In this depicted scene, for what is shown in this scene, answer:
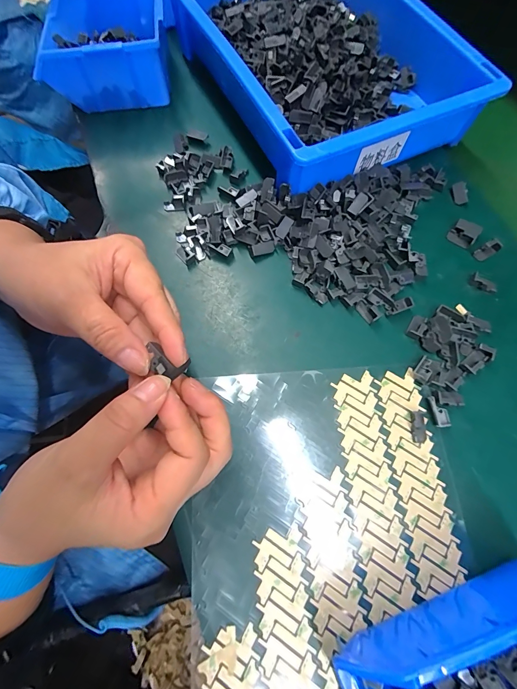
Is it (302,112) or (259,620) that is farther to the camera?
(302,112)

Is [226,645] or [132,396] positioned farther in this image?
[226,645]

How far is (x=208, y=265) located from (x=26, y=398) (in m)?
0.176

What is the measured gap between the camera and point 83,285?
0.167m

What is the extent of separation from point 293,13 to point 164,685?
859 mm

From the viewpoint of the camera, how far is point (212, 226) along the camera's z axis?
0.300m

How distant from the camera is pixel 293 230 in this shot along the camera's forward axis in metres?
0.296

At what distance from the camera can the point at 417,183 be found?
1.044ft

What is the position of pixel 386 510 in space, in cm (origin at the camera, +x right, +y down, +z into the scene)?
(8.7, 11.2, 23.3)

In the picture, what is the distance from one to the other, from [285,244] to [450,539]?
0.254 m

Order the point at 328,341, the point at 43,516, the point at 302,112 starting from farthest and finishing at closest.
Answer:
the point at 302,112 > the point at 328,341 > the point at 43,516

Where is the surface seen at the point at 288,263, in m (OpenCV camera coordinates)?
(0.027, -0.075, 0.300)

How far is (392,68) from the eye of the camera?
1.139 feet

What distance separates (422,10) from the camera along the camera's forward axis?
0.307m

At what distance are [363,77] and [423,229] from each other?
0.571 ft

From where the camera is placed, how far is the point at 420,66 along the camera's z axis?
1.110ft

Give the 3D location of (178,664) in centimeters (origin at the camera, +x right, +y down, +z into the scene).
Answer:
(-11.8, 46.6, 50.4)

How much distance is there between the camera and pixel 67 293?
162 mm

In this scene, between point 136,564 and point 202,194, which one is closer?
point 202,194

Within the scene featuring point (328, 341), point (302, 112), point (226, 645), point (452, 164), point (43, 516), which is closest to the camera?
point (43, 516)

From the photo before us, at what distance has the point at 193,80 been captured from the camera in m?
0.375

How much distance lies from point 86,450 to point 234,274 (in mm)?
196

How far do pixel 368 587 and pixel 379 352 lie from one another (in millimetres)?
159
